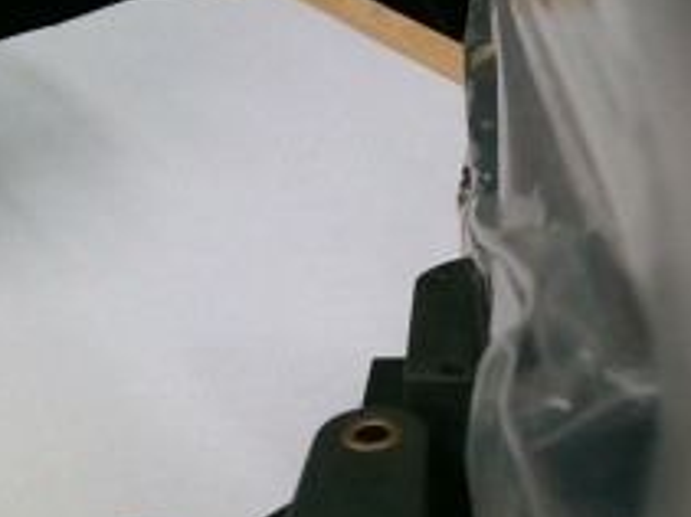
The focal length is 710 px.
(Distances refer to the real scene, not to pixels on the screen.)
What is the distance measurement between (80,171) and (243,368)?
8.36 inches

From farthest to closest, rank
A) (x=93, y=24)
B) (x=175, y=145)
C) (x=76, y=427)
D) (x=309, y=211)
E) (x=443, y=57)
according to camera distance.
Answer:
(x=93, y=24) → (x=443, y=57) → (x=175, y=145) → (x=309, y=211) → (x=76, y=427)

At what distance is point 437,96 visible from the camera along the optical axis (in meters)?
0.544

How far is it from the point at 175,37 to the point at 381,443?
618mm

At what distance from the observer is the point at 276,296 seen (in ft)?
1.341

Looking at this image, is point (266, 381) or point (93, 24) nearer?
point (266, 381)

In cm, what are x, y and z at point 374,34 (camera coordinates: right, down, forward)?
(2.9, -20.1, 64.3)

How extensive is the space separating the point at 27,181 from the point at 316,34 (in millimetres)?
264

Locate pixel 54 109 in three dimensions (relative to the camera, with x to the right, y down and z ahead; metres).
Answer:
(-0.209, -0.109, 0.563)

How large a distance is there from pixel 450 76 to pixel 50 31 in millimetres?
342

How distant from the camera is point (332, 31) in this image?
633 millimetres

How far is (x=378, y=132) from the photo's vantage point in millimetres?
516

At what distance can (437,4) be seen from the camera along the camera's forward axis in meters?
1.686

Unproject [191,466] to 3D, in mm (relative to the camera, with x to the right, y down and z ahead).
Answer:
(-68, 94, 336)

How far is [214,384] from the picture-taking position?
36.8 centimetres

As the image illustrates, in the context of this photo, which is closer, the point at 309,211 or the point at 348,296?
the point at 348,296

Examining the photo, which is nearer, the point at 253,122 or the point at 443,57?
the point at 253,122

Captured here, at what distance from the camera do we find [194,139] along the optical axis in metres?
0.526

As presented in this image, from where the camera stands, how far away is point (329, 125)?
527 millimetres

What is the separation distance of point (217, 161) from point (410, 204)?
0.454 feet

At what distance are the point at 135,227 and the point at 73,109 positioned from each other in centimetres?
15.4

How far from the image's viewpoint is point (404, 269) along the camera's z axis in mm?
414

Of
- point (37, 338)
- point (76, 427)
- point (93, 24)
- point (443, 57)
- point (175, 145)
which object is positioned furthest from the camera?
point (93, 24)
